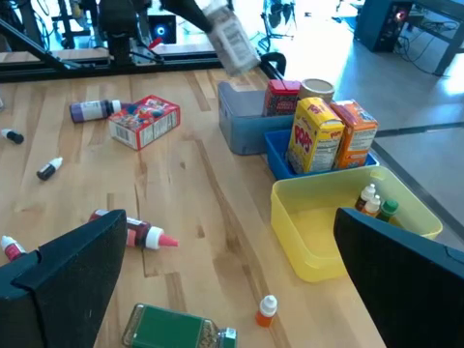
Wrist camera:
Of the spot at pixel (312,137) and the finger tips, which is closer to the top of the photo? The spot at pixel (312,137) is nearer the top of the photo than the finger tips.
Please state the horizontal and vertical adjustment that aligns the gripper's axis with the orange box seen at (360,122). To line the gripper up with the orange box seen at (360,122) in its own frame, it should move 19.8 cm right and 3.1 cm down.
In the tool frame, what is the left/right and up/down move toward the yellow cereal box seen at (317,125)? The alignment correction needed for the yellow cereal box seen at (317,125) in the tool frame is 13.8 cm right and 3.5 cm down.
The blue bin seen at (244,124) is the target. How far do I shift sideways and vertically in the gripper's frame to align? To line the gripper up with the blue bin seen at (244,124) in its own frame, it should move 4.7 cm right and 5.1 cm down.
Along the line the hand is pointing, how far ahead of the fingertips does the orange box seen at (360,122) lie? The axial distance from the jaws to the orange box seen at (360,122) is 33.2 cm.
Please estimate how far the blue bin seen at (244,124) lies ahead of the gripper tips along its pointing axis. Ignoring sideways offset, the blue bin seen at (244,124) is ahead of the fingertips along the approach axis by 41.1 cm.
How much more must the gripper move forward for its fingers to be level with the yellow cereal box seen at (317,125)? The forward offset of the yellow cereal box seen at (317,125) from the gripper's fingertips along the tool axis is 32.8 cm.
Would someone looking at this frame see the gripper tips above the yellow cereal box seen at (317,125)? No.
